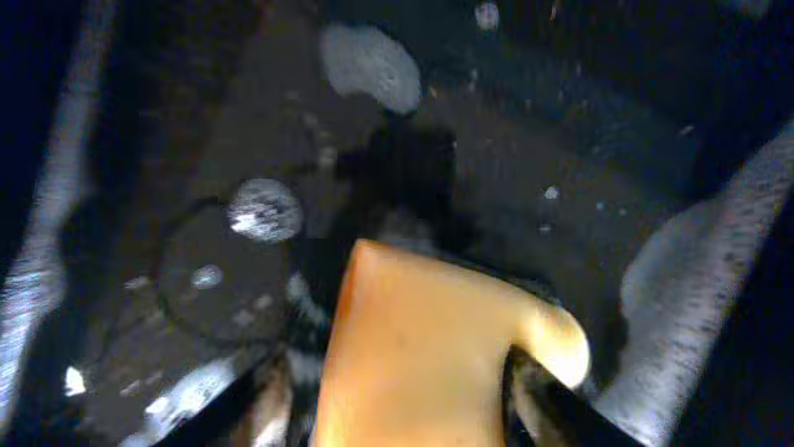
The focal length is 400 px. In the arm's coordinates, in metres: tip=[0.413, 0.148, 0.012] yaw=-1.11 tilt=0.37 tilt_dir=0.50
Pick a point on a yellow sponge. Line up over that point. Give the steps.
Yellow sponge: at (427, 316)
Spot straight below the gripper: (394, 366)
Offset right in the image ~ 0.008 m
Offset up in the image ~ 0.015 m
Image right, in the arm's axes = (cos(yaw), sin(yaw)) = (cos(-1.11), sin(-1.11)) = (0.445, -0.896)
Image up, in the arm's axes = (-sin(yaw), cos(yaw)) = (0.896, 0.445)
Move = offset right * image right + offset up * image up = 0.008 * (0.445, -0.896) + 0.015 * (0.896, 0.445) = (0.017, 0.000) m
New position = tip + move = (0.413, 0.148) + (0.017, 0.000) = (0.430, 0.148) m
Length of the move = sqrt(0.017**2 + 0.000**2) = 0.017 m
Lined up to begin with (within 0.02 m)? 0.017 < 0.02, so yes
